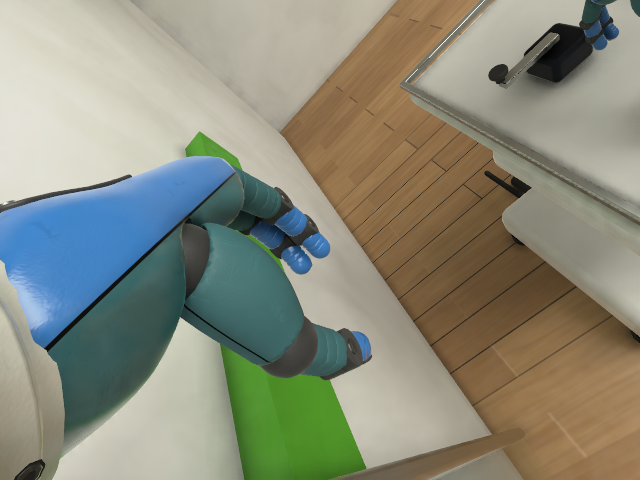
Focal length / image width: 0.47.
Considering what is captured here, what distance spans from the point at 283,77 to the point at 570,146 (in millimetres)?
2523

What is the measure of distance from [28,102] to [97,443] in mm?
538

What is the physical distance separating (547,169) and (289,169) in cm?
149.6

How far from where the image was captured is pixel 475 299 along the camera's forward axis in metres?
1.306

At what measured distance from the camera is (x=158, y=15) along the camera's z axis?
203.8cm

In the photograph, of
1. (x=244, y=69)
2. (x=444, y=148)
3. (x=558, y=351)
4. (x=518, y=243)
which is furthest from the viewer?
(x=244, y=69)

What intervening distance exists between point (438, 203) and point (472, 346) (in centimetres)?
70.2

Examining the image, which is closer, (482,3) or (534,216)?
(482,3)

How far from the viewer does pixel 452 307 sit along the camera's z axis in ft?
4.431

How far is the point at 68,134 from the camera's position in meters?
0.515

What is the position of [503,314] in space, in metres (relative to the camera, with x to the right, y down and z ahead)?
(0.724, 0.294, 1.223)

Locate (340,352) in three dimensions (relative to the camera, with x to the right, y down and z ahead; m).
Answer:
(0.008, 0.044, 0.121)

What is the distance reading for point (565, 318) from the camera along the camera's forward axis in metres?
1.102

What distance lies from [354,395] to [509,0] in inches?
34.33

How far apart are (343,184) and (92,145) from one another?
1.642 metres

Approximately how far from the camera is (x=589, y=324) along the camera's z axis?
105.7 cm

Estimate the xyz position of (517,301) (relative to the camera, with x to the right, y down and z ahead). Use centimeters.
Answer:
(77.1, 24.0, 121.1)

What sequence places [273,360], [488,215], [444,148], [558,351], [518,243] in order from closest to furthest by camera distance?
[273,360], [558,351], [518,243], [488,215], [444,148]

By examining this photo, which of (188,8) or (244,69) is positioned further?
(244,69)

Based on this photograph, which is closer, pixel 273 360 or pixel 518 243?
pixel 273 360

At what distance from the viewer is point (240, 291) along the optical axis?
84mm

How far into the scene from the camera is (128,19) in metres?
1.458

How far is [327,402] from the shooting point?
1.357ft
